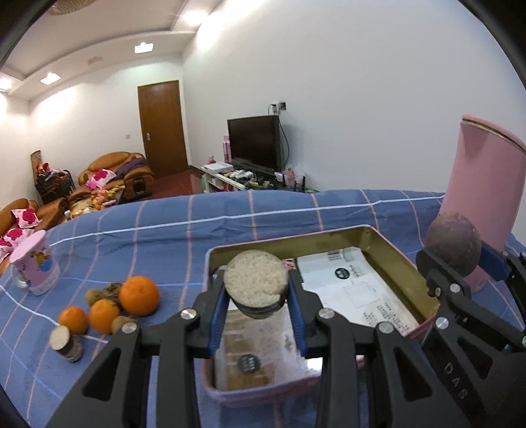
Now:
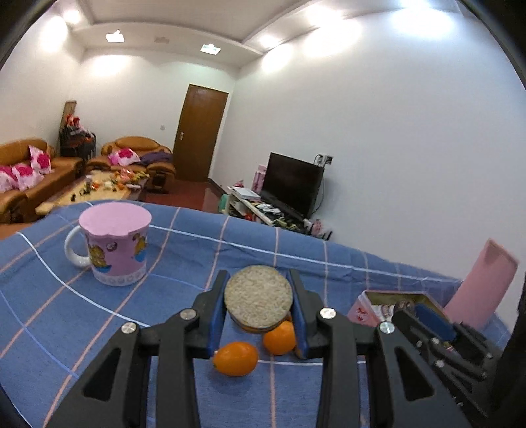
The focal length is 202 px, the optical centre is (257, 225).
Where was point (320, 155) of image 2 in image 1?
[272, 104]
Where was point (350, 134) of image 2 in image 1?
[295, 73]
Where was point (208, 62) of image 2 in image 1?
[147, 59]
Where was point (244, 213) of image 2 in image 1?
[221, 187]
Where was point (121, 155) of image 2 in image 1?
[96, 178]
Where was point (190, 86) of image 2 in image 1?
[139, 88]
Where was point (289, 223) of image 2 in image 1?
[260, 181]
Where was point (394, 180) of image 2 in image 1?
[352, 102]
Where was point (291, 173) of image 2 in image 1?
[250, 132]
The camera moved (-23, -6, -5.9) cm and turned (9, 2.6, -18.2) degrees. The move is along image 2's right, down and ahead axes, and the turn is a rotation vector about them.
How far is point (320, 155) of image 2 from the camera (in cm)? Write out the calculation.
Match in image 1: (272, 104)
Lens distortion: too large to triangulate
Depth ≈ 164.9 cm
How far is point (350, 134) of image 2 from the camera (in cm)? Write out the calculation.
Match in image 1: (295, 73)
Lens distortion: too large to triangulate
Depth ≈ 139.1 cm
